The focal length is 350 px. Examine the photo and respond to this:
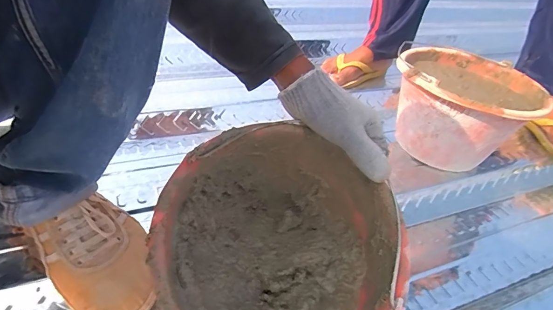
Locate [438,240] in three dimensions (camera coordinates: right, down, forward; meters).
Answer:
(0.263, 0.139, 0.574)

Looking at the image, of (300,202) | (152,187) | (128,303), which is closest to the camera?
(128,303)

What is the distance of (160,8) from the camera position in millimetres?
244

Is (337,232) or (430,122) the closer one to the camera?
(337,232)

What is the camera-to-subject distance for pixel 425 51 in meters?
0.70

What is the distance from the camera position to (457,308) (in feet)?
1.56

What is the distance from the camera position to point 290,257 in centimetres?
38.3

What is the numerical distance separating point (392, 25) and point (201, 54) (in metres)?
0.52

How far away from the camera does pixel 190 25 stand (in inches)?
15.93

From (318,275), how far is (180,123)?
45.2cm

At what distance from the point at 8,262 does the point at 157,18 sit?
0.35 m

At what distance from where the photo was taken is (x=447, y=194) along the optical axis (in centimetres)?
63.7

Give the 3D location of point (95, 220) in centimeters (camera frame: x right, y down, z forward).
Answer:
(-20.2, 7.2, 38.3)

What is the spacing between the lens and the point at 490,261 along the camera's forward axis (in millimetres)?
549

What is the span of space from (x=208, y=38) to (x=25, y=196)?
25.7 centimetres

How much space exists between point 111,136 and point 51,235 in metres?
0.15

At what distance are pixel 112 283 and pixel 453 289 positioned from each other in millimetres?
448

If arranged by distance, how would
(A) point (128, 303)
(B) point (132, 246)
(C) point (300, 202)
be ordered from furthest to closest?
1. (C) point (300, 202)
2. (B) point (132, 246)
3. (A) point (128, 303)

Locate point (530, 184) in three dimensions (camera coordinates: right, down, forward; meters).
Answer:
(0.513, 0.060, 0.714)

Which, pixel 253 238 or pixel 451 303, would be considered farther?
pixel 451 303

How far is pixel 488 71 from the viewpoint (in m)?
0.68

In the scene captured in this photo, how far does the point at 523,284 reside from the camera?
20.16 inches

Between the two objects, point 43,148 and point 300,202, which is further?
point 300,202
